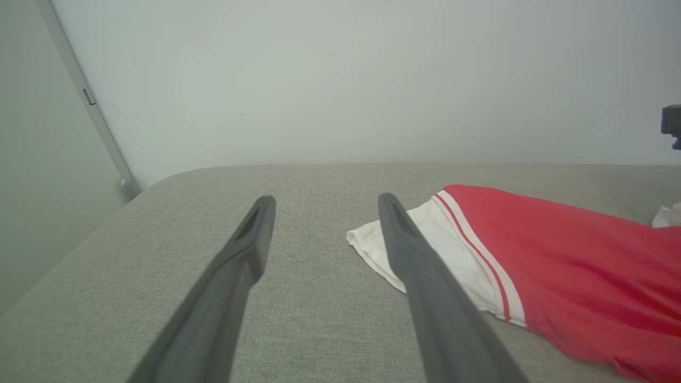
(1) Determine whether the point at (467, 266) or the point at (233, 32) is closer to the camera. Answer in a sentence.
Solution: Between the point at (467, 266) and the point at (233, 32), the one more in the foreground is the point at (467, 266).
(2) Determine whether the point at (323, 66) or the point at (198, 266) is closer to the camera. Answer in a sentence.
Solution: Between the point at (323, 66) and the point at (198, 266), the one more in the foreground is the point at (198, 266).
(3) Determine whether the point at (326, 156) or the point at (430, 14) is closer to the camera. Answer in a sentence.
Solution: Between the point at (326, 156) and the point at (430, 14), the one more in the foreground is the point at (430, 14).
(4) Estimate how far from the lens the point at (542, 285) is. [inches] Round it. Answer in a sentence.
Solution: The range from the camera to the point at (542, 285) is 8 inches.
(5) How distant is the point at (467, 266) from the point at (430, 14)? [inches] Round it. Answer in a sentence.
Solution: The real-world distance between the point at (430, 14) and the point at (467, 266) is approximately 18 inches.
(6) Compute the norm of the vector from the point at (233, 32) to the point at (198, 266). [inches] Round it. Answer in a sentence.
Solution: The Euclidean distance from the point at (233, 32) to the point at (198, 266) measures 18 inches.
